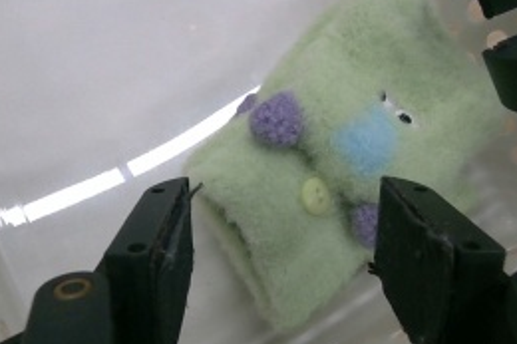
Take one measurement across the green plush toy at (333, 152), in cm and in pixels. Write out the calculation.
Actual size ≈ 10.7 cm
Edge pixels: (215, 235), (470, 58)
Size in the image = √((470 - 215)² + (235 - 58)²) = 310 px
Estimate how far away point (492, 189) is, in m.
0.196
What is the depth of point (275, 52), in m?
0.183
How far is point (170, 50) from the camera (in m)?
0.170
